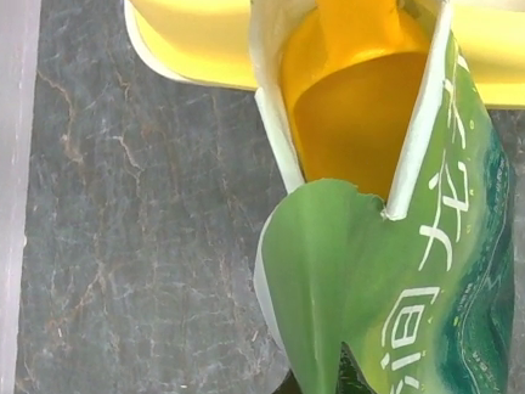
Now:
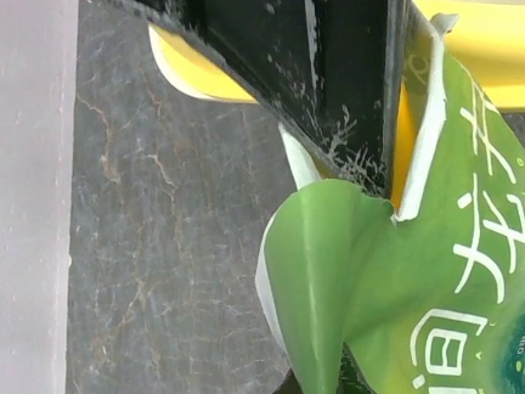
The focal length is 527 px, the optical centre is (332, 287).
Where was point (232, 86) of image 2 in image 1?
[210, 70]
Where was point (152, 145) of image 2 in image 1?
[118, 126]
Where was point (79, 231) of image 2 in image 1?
[36, 211]
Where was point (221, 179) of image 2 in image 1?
[189, 163]
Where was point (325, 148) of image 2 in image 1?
moved
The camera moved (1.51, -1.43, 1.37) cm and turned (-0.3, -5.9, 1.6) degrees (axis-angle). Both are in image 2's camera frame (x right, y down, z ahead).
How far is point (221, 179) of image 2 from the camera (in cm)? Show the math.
Same point in image 1: (189, 163)
Lens distortion: small
Corrected for the turn = (189, 163) rotated by (0.3, 5.9, -1.6) degrees = (242, 166)
Shift in x = 242 − 221 = 21 px
Pixels from centre = 242 − 332 = -90 px
Depth = (focal length × move right − pixels from centre × move ahead) ÷ shift = (527 × 1.51 − (-90) × 1.37) ÷ 21 = (795.77 − (-123.3)) ÷ 21 = 919.07 ÷ 21 = 43.8 cm
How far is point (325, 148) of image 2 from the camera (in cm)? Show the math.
Same point in image 1: it moved, so can't triangulate
Depth ≈ 16.1 cm
